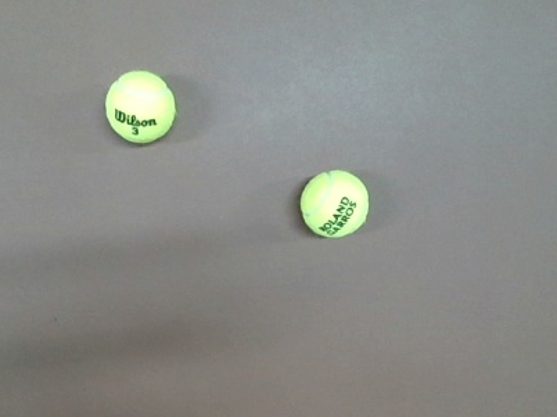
1. Determine the physical width of the tennis ball located at <139, 104>.
Options: 3.7 cm | 2.0 cm | 6.7 cm | 1.1 cm
6.7 cm
2. What's the range from the camera to the tennis ball located at <139, 104>?
Options: 50.5 cm | 85.9 cm
50.5 cm
